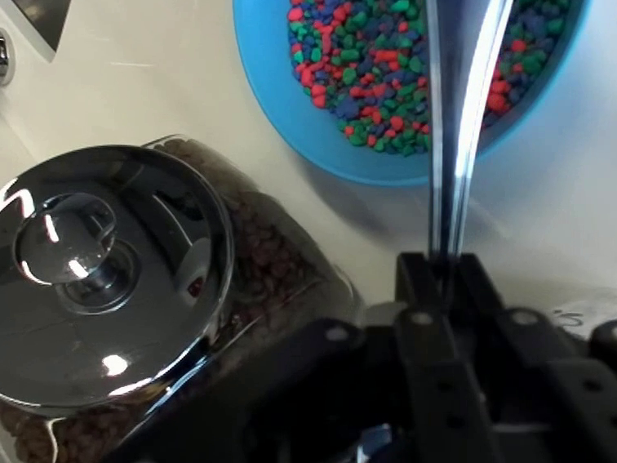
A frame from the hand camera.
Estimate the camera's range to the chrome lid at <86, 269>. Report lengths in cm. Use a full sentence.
The distance from the camera to the chrome lid at <86, 269> is 26.4 cm.
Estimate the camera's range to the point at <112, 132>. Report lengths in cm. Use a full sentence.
The distance from the camera to the point at <112, 132> is 50.4 cm.
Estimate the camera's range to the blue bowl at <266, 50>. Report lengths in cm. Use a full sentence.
The distance from the camera to the blue bowl at <266, 50> is 31.6 cm.
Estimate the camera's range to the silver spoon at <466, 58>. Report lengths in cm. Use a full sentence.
The distance from the camera to the silver spoon at <466, 58> is 13.2 cm.
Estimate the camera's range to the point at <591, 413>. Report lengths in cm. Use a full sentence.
The distance from the camera to the point at <591, 413> is 8.9 cm.
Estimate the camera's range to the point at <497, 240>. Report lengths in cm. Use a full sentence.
The distance from the camera to the point at <497, 240> is 31.0 cm.
